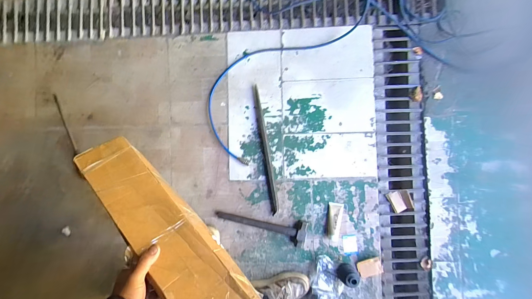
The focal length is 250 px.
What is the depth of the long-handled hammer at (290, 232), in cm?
103.1
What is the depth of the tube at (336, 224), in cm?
101.9
